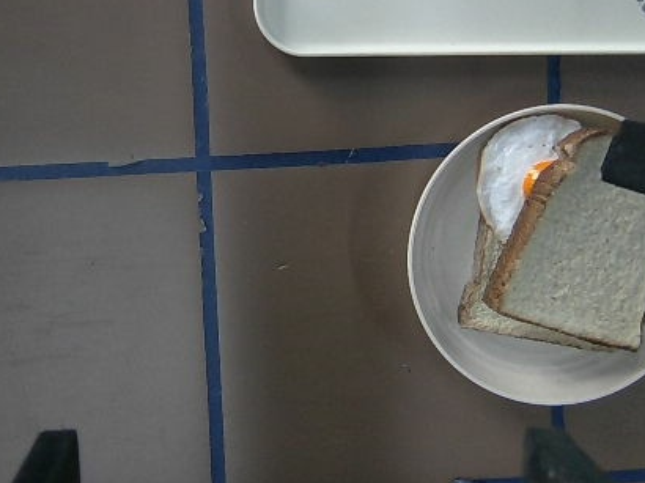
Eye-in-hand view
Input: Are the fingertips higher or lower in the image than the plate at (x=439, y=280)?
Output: In the image, the fingertips appear lower than the plate at (x=439, y=280).
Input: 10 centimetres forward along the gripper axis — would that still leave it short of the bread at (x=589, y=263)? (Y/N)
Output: Y
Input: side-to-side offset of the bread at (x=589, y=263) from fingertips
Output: That's 21.2 centimetres to the right.
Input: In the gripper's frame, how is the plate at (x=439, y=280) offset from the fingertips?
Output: Shift 12.4 centimetres to the right, 4.3 centimetres down and 33.4 centimetres forward.
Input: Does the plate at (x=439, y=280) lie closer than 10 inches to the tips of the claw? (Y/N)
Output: N
